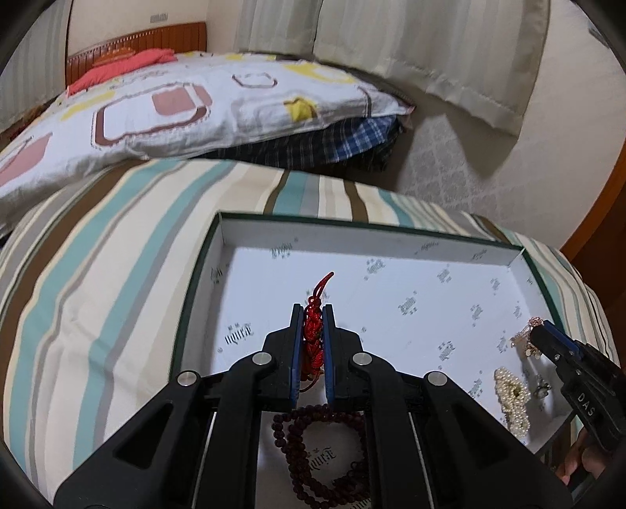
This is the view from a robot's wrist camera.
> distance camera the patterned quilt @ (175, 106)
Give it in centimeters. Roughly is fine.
37 cm
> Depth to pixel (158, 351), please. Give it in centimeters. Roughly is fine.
12 cm
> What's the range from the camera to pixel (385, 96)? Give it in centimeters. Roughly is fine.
64 cm
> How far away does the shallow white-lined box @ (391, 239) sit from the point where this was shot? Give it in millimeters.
189 mm
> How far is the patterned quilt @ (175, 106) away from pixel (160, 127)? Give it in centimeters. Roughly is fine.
8 cm
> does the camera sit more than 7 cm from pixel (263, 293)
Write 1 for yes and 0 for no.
1
